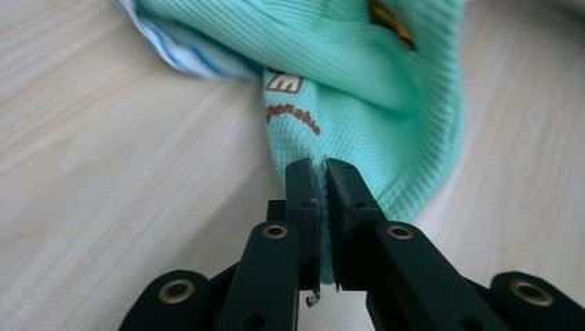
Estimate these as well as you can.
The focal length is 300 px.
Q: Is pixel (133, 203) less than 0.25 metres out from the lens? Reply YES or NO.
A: YES
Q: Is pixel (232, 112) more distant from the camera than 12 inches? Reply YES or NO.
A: NO
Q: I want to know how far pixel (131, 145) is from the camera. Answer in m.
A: 0.13 metres
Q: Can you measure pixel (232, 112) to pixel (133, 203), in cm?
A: 6 centimetres
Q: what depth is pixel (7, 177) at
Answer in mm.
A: 113 millimetres
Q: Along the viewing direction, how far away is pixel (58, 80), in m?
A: 0.13 metres
